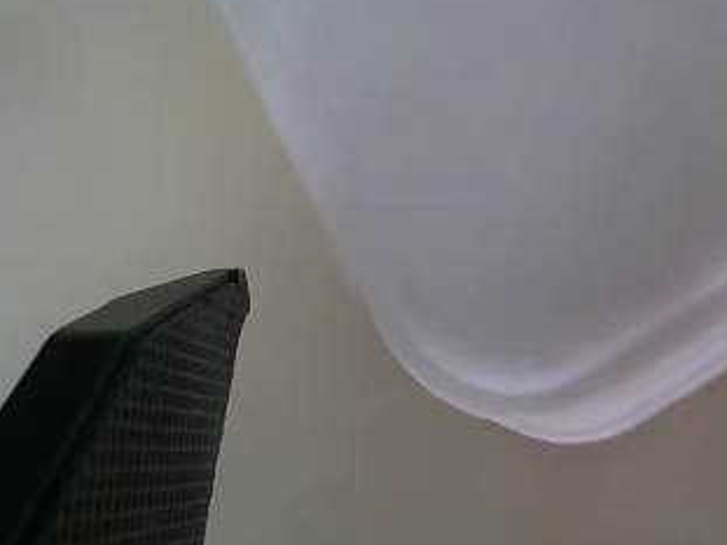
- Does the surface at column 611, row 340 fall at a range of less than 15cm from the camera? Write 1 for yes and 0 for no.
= 1
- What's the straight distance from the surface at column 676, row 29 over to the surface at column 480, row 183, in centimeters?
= 2.8
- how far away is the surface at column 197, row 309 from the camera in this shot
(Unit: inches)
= 3.5
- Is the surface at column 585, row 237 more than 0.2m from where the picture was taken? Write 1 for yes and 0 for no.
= 0
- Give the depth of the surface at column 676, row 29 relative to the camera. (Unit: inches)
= 3.8
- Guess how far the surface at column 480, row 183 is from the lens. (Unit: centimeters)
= 9.8
